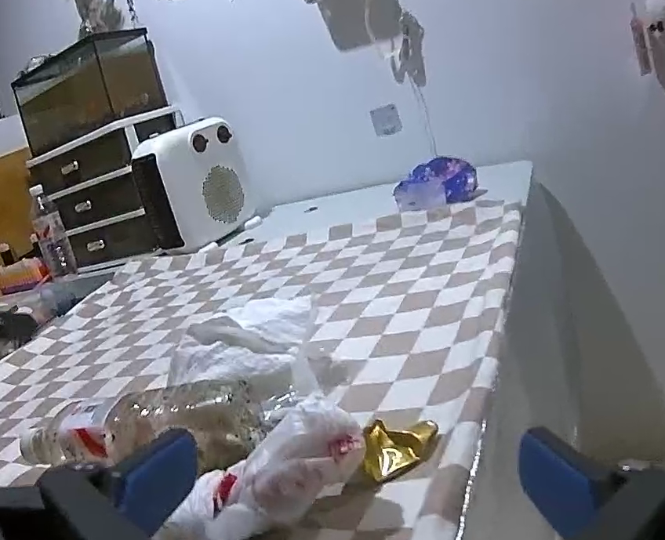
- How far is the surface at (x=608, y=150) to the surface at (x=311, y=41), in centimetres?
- Around 62 centimetres.
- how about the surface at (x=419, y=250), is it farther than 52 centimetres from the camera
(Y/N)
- Y.
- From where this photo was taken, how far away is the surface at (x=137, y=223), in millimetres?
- Around 1170 millimetres.
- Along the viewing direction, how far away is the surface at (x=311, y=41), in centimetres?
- Around 112 centimetres.
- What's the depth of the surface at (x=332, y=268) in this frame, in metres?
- Around 0.77 metres.
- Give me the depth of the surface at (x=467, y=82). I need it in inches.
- Around 41 inches.
